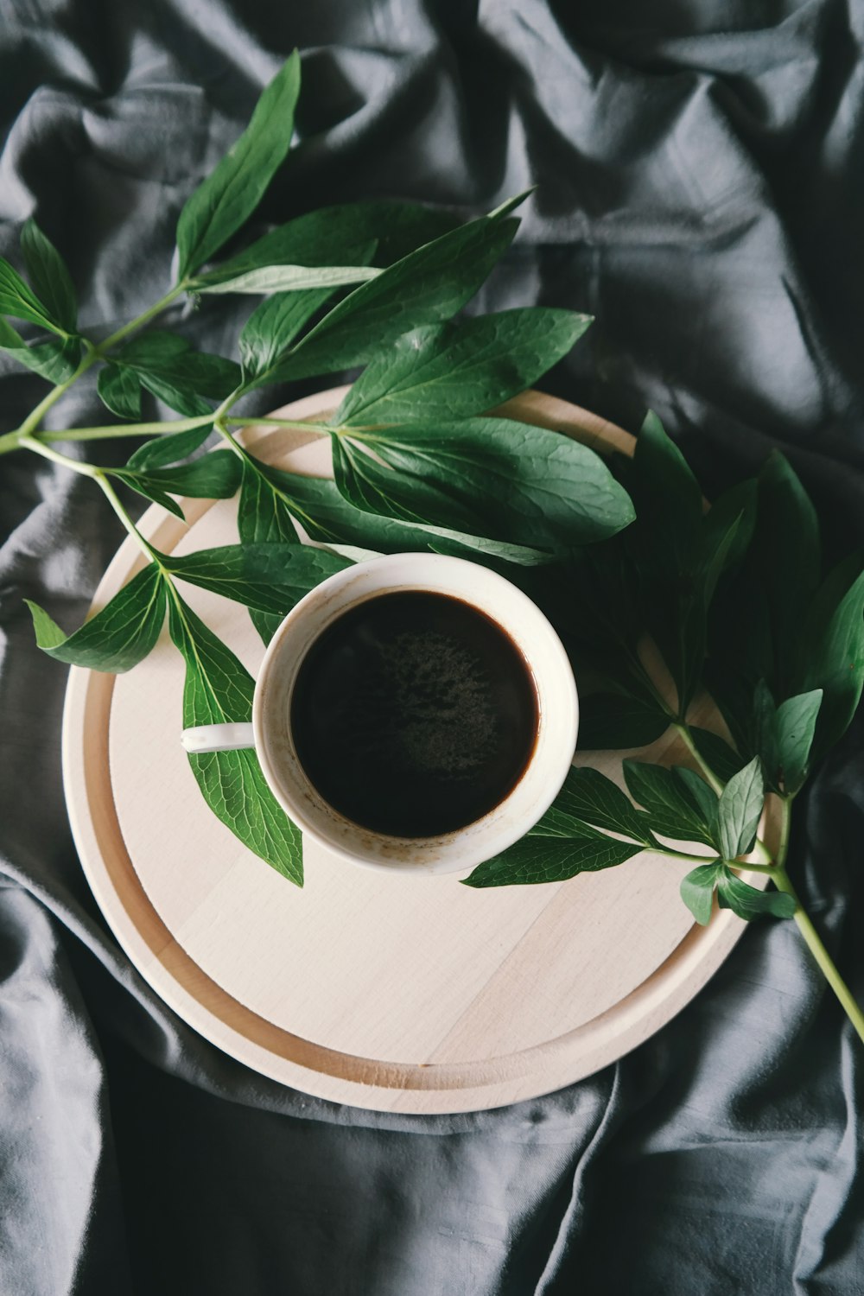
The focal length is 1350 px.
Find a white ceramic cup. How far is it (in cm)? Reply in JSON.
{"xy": [280, 713], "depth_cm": 36.8}
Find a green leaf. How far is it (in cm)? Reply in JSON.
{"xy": [352, 523], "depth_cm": 38.7}
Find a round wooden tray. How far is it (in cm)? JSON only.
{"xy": [349, 924], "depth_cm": 40.3}
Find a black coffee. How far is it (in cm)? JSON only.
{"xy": [414, 714], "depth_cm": 38.8}
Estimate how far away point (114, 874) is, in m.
0.410
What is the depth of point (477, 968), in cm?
40.3
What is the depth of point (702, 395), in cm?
44.2
